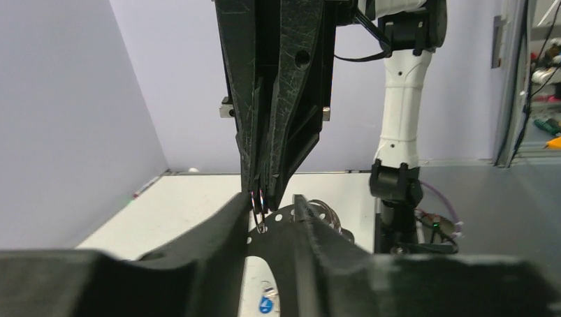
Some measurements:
**What depth does the camera see the surface at [267, 70] at?
a: 4.7 centimetres
b: 9.1 centimetres
c: 17.5 centimetres
d: 2.5 centimetres**
c

**From where this photo was taken, how far away is the surface at [295, 22]?
a: 7.9 centimetres
b: 4.0 centimetres
c: 15.8 centimetres
d: 2.0 centimetres**
c

**Of the two, the surface at [482, 84] and the surface at [405, 75], which one is farther back?
a: the surface at [405, 75]
b: the surface at [482, 84]**
b

**Where along the depth axis is the surface at [55, 26], counting from the camera?
a: 306.5 centimetres
b: 74.3 centimetres
c: 150.9 centimetres
d: 622.3 centimetres**
b

**What is the depth value of the surface at [24, 246]?
a: 30.5 centimetres
b: 146.6 centimetres
c: 66.9 centimetres
d: 13.9 centimetres**
c

**Depth estimate for the surface at [447, 38], please.
a: 135.9 centimetres
b: 69.2 centimetres**
b

**For the log: distance between the surface at [267, 70] and the surface at [405, 75]?
a: 37.9 centimetres
b: 10.9 centimetres
c: 20.3 centimetres**
a

